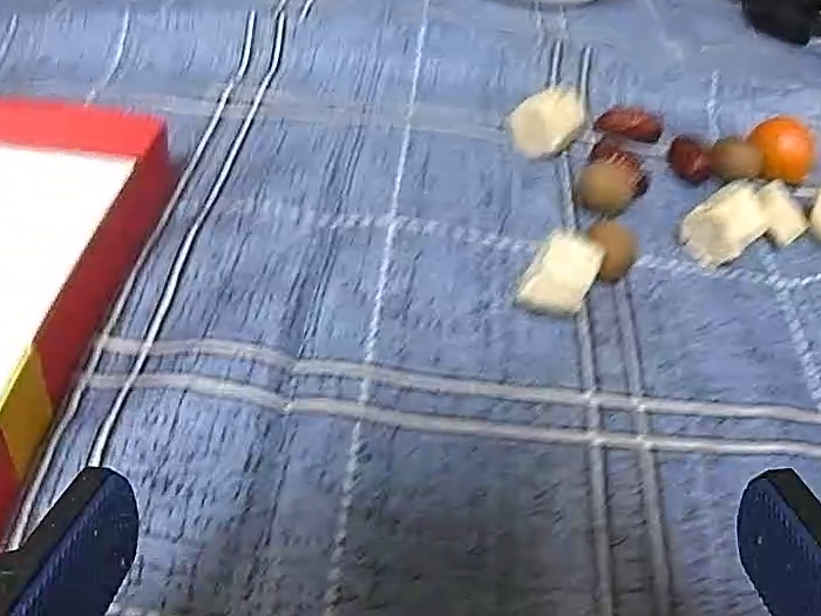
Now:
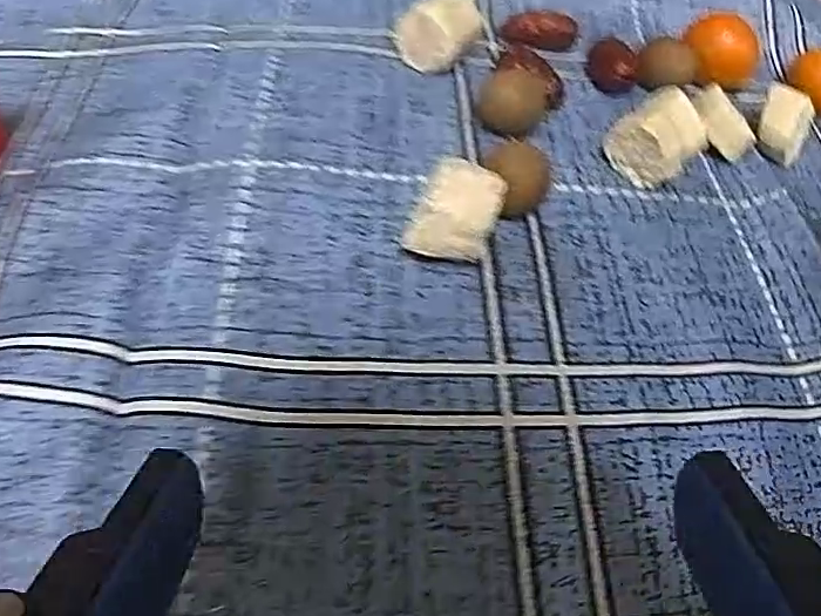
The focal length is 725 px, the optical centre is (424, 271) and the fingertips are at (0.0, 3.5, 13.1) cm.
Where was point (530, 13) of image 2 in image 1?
[622, 108]
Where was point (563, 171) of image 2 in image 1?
[647, 246]
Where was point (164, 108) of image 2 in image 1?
[315, 167]
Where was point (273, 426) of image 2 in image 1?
[411, 428]
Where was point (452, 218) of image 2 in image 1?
[556, 279]
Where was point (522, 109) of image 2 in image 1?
[614, 193]
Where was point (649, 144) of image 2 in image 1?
[716, 230]
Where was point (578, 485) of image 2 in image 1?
[647, 490]
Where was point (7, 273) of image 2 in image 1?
[182, 290]
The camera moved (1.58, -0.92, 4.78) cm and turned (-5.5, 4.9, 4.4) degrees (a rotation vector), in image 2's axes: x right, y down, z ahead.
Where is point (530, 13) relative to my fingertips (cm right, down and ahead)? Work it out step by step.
In image 1: (622, 108)
Lens distortion: too large to triangulate
Depth ≈ 28.3 cm
Right of the camera ≈ 4.4 cm
Down from the camera ≈ -10.6 cm
Offset = (right, down, depth) − fingertips = (4.4, -10.6, 28.3) − (0.0, 3.5, 13.1) = (4.4, -14.1, 15.2) cm
Between the fingers? no
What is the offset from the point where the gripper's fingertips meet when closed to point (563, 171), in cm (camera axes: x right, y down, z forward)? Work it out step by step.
In image 1: (647, 246)
Lens distortion: too large to triangulate
Depth ≈ 23.3 cm
Right of the camera = (x − centre x) × depth ÷ focal length = (563 − 424) × 23.3 ÷ 725 = 4.5 cm
Down from the camera = (y − centre y) × depth ÷ focal length = (171 − 271) × 23.3 ÷ 725 = -3.2 cm
Offset = (right, down, depth) − fingertips = (4.5, -3.2, 23.3) − (0.0, 3.5, 13.1) = (4.5, -6.7, 10.2) cm
Between the fingers? no
